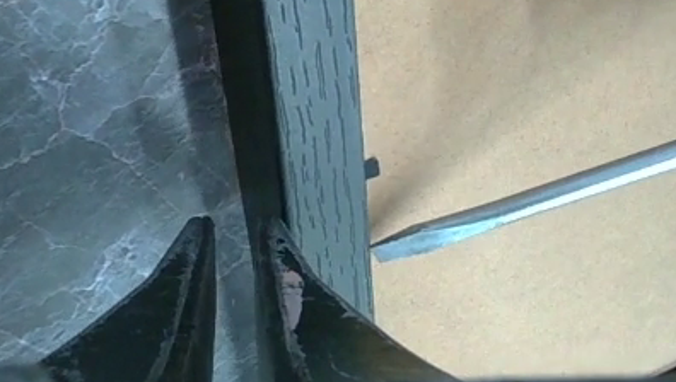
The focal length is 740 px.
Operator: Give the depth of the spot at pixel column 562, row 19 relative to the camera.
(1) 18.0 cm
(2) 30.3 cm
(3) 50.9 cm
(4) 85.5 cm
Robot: 1
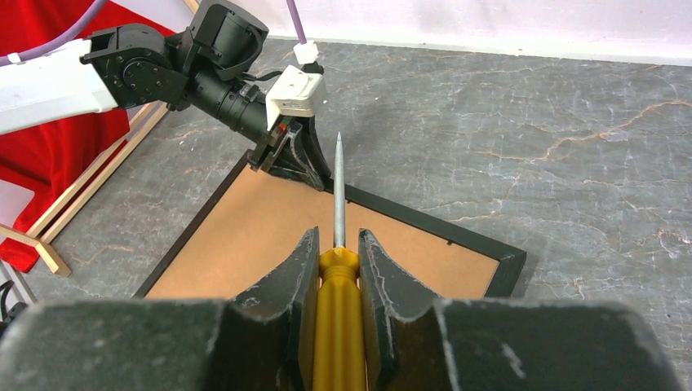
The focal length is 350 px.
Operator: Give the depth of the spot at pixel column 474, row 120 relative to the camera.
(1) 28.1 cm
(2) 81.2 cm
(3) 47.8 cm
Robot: 3
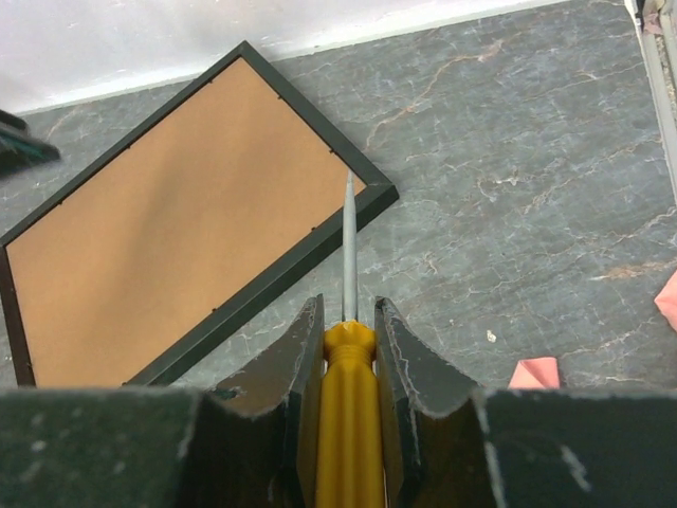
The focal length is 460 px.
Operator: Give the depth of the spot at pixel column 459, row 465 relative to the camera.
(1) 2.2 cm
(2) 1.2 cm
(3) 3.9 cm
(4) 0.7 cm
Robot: 3
